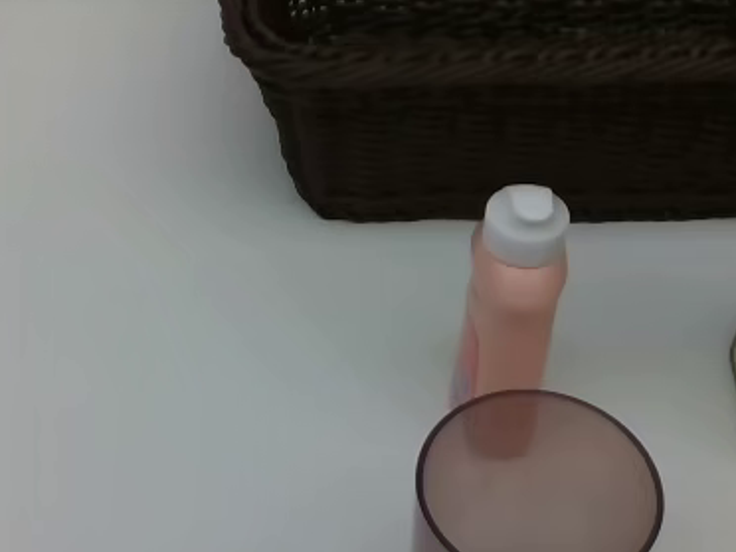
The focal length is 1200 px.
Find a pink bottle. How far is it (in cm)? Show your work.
Position in the image: (513, 313)
Edges: (468, 291), (556, 303)
Apparent size = sqrt((556 - 468)**2 + (303 - 291)**2) = 89 px
True size ~ 3.0 cm
Distance = focal length * true size / apparent size = 1200 * 3.0 / 89 = 40.4 cm
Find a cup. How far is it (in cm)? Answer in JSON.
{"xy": [535, 551], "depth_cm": 37.8}
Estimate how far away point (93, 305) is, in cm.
52.6
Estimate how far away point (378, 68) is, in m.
0.474
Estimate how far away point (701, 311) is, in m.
0.535
